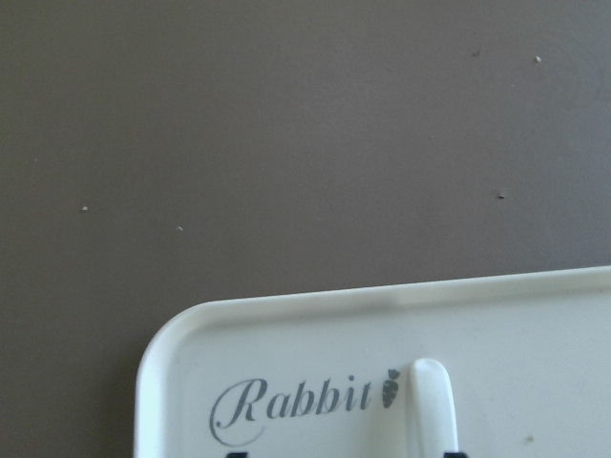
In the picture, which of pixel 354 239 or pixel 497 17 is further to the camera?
pixel 497 17

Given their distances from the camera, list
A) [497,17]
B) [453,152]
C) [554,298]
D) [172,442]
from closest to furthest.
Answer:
1. [172,442]
2. [554,298]
3. [453,152]
4. [497,17]

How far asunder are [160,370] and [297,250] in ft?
0.282

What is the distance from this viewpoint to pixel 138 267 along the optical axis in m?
0.225

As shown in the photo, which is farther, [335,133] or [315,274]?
[335,133]

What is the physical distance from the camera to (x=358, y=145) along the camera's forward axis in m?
0.249

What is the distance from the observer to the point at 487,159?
0.810ft

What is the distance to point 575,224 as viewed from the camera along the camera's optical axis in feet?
0.770

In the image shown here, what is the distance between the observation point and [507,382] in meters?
0.207

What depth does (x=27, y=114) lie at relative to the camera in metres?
0.254

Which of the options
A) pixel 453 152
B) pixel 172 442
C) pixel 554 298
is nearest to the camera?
pixel 172 442

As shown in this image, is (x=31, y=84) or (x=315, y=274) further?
(x=31, y=84)

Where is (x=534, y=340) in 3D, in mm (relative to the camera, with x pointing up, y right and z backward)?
(-55, 110, -213)

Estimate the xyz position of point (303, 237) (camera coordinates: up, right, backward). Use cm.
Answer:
(-0.5, -0.2, -23.1)

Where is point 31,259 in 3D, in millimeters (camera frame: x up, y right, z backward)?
(-16, -141, -226)

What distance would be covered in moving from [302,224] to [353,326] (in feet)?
0.193

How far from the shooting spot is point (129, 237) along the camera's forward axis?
23.0 cm

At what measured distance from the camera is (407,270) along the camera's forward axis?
0.740 ft

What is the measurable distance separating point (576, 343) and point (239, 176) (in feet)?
0.622

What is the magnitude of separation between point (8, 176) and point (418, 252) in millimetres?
226

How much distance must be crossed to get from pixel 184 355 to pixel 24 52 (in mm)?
212

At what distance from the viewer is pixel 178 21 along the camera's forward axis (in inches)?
10.89

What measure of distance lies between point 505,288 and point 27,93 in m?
0.287
